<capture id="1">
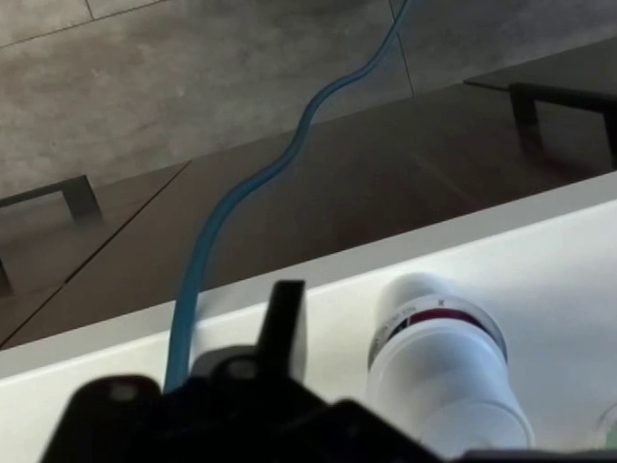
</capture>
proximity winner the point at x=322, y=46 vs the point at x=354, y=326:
point at x=354, y=326
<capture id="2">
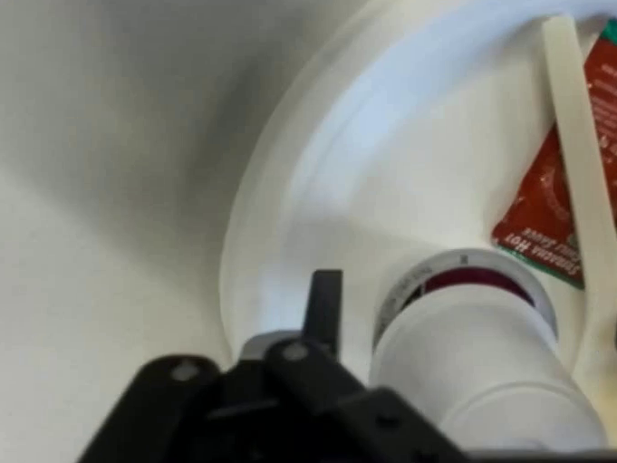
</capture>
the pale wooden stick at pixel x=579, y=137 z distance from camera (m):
0.198
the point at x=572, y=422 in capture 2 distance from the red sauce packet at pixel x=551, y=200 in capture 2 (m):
0.106
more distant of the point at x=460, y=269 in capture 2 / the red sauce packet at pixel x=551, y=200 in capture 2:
red sauce packet at pixel x=551, y=200 in capture 2
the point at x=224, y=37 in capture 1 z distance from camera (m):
1.096
